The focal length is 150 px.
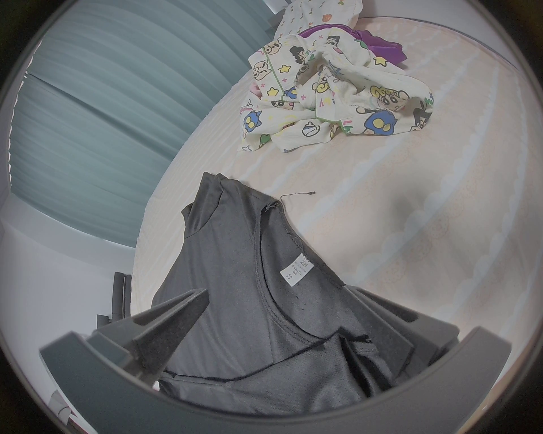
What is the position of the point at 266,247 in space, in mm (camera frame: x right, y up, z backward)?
(-5, -36, -173)

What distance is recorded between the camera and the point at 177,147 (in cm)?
118.3

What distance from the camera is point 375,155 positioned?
0.136 m

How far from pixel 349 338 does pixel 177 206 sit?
1.815 ft

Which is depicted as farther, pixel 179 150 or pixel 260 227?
pixel 179 150

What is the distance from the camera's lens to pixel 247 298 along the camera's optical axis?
0.553ft

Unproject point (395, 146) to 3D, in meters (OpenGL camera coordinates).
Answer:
(0.140, 0.079, -0.124)

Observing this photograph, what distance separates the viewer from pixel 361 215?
5.09 inches

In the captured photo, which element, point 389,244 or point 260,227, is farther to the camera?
point 260,227

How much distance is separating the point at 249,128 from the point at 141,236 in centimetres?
114.0

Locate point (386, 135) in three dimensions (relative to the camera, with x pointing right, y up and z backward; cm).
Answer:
(13.7, 9.8, -13.3)

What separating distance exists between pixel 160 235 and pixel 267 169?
1.721ft

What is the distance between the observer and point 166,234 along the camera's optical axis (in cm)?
44.3

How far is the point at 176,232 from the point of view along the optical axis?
1.256 feet

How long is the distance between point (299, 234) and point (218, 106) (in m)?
0.957

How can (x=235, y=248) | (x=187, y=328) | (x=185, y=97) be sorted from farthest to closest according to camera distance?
(x=185, y=97)
(x=235, y=248)
(x=187, y=328)

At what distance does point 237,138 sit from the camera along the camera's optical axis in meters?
0.349

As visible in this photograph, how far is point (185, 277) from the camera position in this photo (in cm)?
27.0

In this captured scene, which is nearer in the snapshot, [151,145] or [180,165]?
[180,165]

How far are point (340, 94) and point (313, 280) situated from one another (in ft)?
0.684

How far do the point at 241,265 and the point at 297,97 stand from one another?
252mm

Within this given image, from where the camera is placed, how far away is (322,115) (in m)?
0.162

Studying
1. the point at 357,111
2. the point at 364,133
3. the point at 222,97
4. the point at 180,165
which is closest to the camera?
the point at 357,111
